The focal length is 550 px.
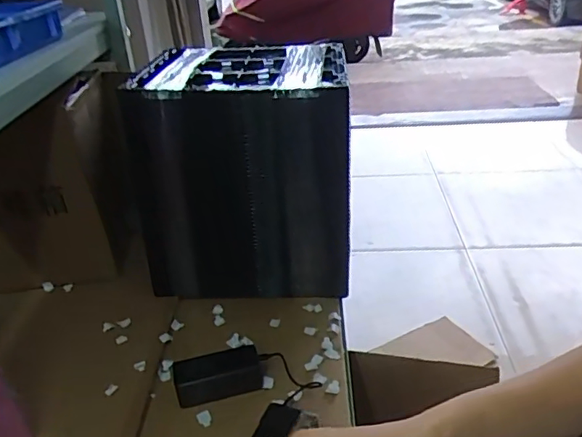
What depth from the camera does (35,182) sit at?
0.940 m

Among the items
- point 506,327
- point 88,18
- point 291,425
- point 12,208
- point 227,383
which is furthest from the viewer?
point 506,327

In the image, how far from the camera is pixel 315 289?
3.288 ft

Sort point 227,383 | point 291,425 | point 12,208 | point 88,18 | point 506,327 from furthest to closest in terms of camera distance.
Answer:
point 506,327
point 88,18
point 12,208
point 227,383
point 291,425

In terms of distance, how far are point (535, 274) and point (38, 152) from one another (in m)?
1.856

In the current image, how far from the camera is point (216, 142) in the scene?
0.867 m

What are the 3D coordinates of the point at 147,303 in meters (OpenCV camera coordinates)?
(-0.261, 0.155, 0.991)

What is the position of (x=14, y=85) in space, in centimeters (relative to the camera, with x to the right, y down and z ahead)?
(-38.7, -18.6, 76.2)

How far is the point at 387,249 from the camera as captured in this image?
227.3cm

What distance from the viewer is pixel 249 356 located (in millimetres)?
840

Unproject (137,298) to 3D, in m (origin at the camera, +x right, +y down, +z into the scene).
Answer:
(-0.281, 0.147, 0.997)

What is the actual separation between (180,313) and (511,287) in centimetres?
149.6

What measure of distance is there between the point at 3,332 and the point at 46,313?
7.3 centimetres

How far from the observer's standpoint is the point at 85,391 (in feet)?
2.687

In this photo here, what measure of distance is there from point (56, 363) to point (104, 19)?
2.114 ft

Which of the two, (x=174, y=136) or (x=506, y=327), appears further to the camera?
(x=506, y=327)

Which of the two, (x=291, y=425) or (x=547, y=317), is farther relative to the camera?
(x=547, y=317)

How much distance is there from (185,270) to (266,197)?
0.205 meters

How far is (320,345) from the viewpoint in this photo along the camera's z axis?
0.898 metres

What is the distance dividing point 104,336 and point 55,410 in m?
0.152

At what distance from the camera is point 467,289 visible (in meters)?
2.049

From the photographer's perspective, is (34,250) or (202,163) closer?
(202,163)

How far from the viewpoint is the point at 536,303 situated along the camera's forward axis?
6.523ft
